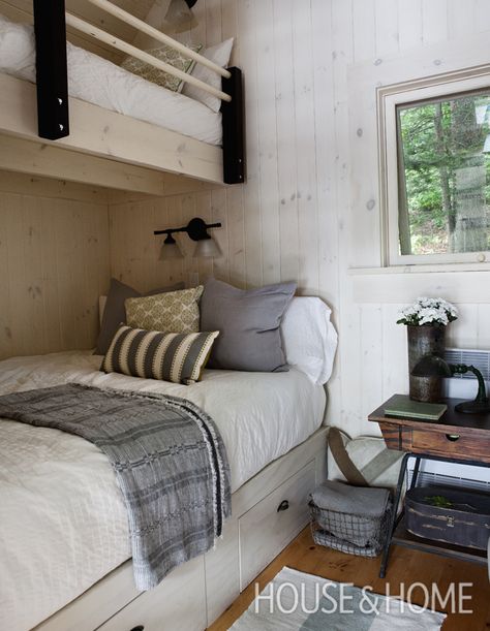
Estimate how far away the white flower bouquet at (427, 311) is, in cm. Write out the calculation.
Endpoints: (398, 313), (458, 313)
Real span ≈ 23.8 cm
Apparent span = 458 - 398 = 60 px
Focal length ≈ 500 px
Distance = focal length × real span / apparent span = 500 × 23.8 / 60 = 198.3 cm
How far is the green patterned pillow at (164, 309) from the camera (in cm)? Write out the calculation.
Endpoints: (126, 315), (199, 308)
Real span ≈ 34.9 cm
Apparent span = √((199 - 126)² + (315 - 308)²) = 73 px
Distance = focal length × real span / apparent span = 500 × 34.9 / 73 = 239.0 cm
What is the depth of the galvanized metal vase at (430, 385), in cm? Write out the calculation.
Endpoints: (427, 324), (427, 402)
Real span ≈ 31.0 cm
Apparent span = 402 - 324 = 78 px
Distance = focal length × real span / apparent span = 500 × 31.0 / 78 = 198.7 cm
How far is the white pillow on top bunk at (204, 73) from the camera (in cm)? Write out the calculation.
Endpoints: (231, 37), (215, 112)
Real span ≈ 38.1 cm
Apparent span = √((231 - 215)² + (112 - 37)²) = 77 px
Distance = focal length × real span / apparent span = 500 × 38.1 / 77 = 247.4 cm
